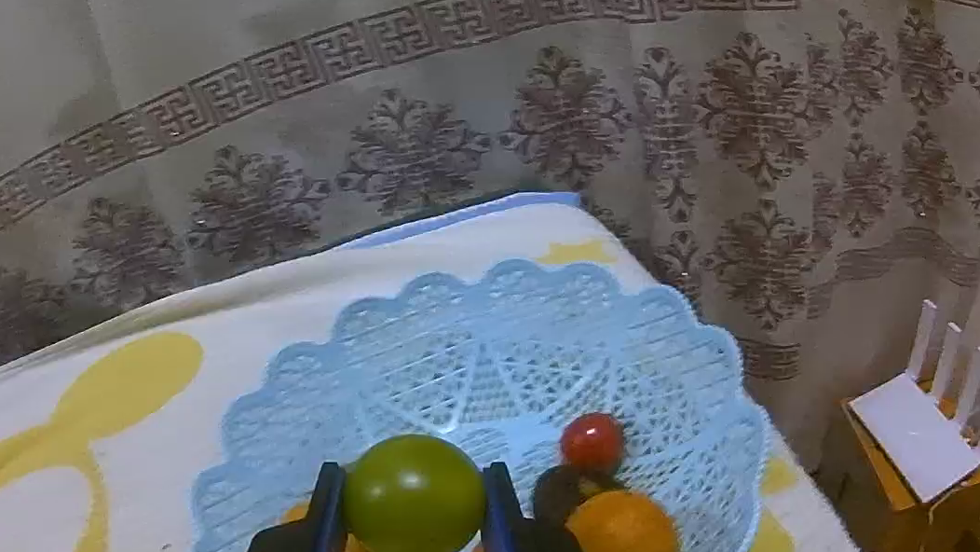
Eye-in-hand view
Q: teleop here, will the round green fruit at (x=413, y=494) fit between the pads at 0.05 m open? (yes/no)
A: Yes
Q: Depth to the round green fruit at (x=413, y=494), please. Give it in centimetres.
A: 10.8 cm
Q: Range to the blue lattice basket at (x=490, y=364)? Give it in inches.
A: 11.1 in
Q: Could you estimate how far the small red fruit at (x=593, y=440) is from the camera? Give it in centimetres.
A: 21.7 cm
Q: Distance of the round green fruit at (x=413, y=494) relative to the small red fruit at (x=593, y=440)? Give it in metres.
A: 0.131 m
